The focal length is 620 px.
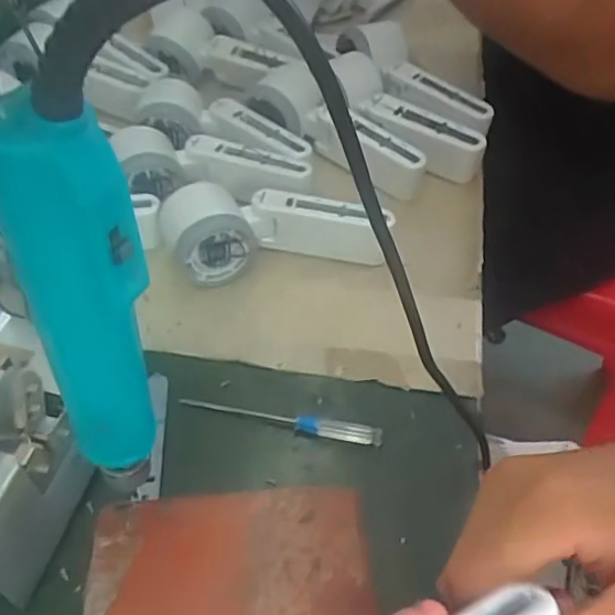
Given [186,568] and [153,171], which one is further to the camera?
[153,171]

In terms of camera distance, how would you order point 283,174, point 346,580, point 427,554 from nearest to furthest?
point 346,580, point 427,554, point 283,174

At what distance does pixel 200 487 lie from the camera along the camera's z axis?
363mm

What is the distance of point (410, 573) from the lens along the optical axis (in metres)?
0.329

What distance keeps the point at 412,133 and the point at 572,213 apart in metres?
0.277

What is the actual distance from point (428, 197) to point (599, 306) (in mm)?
328

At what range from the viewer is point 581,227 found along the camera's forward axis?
694 millimetres

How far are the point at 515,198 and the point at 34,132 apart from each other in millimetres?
601

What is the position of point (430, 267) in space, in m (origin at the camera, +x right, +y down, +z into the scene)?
(0.093, -0.030, 0.469)

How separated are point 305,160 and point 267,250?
0.253 ft

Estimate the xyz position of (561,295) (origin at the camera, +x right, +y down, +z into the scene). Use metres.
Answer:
(0.288, -0.013, 0.705)

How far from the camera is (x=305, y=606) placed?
0.281 meters

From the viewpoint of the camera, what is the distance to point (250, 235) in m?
0.438

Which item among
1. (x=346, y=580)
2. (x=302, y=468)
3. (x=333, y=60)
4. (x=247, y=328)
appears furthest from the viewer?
(x=333, y=60)

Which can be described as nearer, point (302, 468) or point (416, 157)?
point (302, 468)

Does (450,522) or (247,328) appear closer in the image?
(450,522)

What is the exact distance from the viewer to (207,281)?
0.449 meters

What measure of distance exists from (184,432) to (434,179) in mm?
296

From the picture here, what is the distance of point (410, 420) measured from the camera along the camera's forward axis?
15.16 inches

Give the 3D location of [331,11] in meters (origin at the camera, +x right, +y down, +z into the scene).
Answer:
(0.027, -0.335, 0.704)

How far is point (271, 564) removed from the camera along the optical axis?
29.3 cm

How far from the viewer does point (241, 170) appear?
487 millimetres

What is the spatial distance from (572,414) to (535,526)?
1.042 metres
